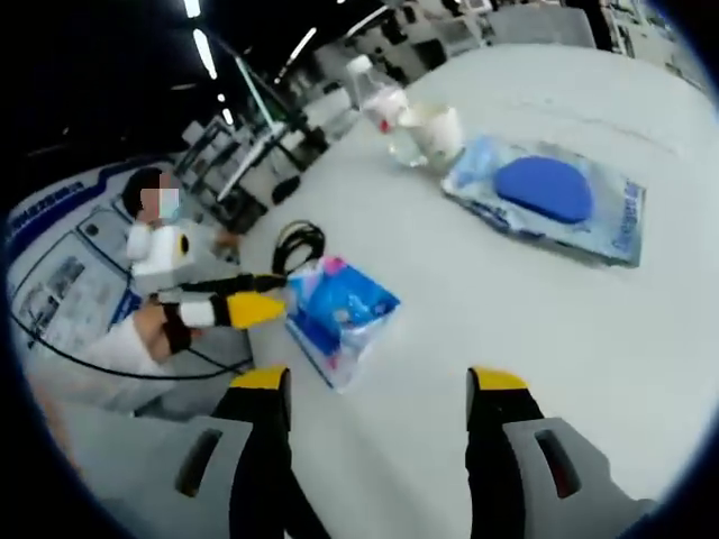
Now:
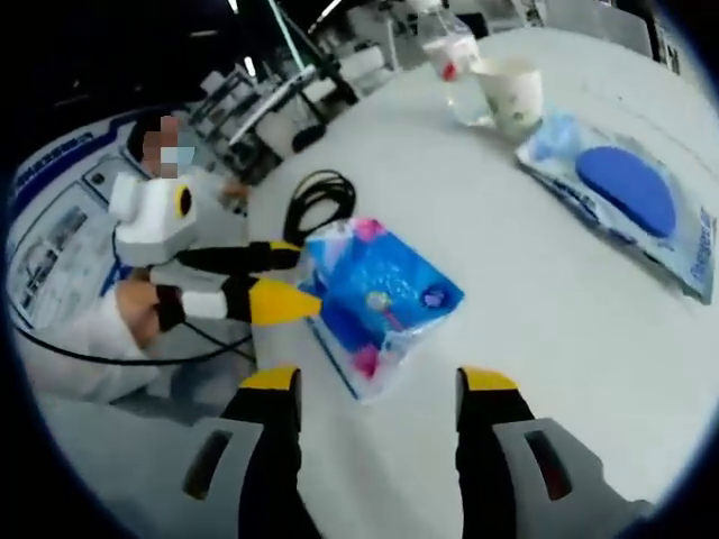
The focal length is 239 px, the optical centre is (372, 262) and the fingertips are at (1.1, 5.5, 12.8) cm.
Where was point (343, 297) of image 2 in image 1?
[317, 316]
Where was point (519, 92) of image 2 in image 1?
[436, 134]
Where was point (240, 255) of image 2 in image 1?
[230, 284]
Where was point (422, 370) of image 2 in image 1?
[380, 361]
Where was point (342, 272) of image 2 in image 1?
[315, 299]
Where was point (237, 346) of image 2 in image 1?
[237, 367]
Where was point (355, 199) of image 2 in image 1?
[324, 242]
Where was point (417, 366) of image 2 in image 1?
[376, 359]
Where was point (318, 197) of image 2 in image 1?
[297, 243]
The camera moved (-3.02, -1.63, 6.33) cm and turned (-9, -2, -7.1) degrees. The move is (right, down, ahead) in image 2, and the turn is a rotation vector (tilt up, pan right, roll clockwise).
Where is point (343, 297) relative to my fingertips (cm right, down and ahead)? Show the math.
Same point in image 1: (317, 316)
Lens distortion: too large to triangulate
Estimated depth ≈ 17.9 cm
Right of the camera = (x - centre x) * depth / focal length = (343 - 372) * 17.9 / 239 = -2.2 cm
Down from the camera = (y - centre y) * depth / focal length = (297 - 262) * 17.9 / 239 = 2.6 cm
Offset = (right, down, depth) - fingertips = (-2.2, 2.6, 17.9) - (1.1, 5.5, 12.8) = (-3.3, -2.9, 5.1) cm
Between the fingers? no
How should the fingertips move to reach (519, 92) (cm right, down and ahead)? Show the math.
Same point in image 1: (436, 134)
Lens distortion: too large to triangulate
Estimated depth ≈ 13.6 cm
Right of the camera ≈ 12.7 cm
Down from the camera ≈ -14.7 cm
Offset = (right, down, depth) - fingertips = (12.7, -14.7, 13.6) - (1.1, 5.5, 12.8) = (11.6, -20.2, 0.8) cm
Between the fingers? no
